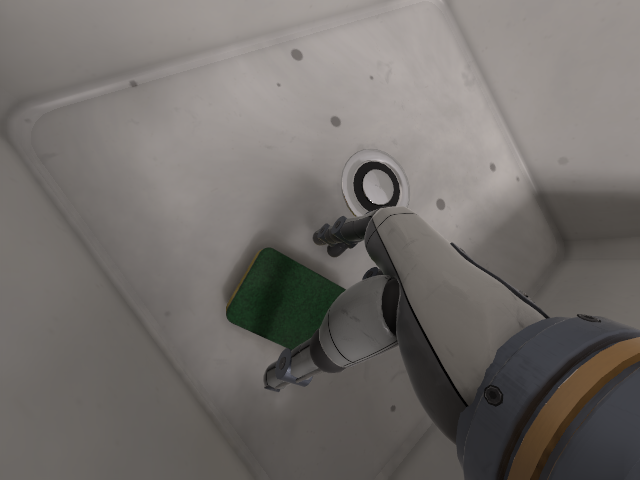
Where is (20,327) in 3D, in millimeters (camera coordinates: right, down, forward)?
(-122, 36, 102)

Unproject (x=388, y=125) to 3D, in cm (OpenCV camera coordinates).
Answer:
(8.2, -13.7, 30.1)

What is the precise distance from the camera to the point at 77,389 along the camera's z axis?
4.28 inches

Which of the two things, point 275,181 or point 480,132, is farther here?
point 480,132

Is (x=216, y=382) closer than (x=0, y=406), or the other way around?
(x=0, y=406)

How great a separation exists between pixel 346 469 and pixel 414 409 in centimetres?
9.1

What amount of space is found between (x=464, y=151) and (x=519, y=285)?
203 mm

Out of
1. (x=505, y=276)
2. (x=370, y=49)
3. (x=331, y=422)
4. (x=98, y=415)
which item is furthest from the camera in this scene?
(x=505, y=276)

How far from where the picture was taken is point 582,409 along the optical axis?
4.5 cm

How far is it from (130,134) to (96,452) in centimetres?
21.1

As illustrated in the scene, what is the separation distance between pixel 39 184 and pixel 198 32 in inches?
6.61

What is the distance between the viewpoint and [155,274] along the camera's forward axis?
201mm

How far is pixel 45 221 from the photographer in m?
0.160

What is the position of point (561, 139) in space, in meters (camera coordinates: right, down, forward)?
(0.323, -0.134, 0.336)

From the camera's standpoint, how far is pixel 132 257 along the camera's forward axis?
7.76 inches

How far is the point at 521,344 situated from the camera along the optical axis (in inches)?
2.37

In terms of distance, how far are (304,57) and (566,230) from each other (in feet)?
1.472

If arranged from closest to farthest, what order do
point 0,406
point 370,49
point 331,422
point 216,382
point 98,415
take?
point 0,406 → point 98,415 → point 216,382 → point 331,422 → point 370,49

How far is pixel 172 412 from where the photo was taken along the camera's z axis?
16.1cm

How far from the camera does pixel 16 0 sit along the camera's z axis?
13.5 centimetres

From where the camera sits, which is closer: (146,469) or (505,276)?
(146,469)

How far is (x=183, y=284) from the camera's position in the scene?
0.681ft

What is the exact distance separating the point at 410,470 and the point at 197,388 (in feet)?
0.721
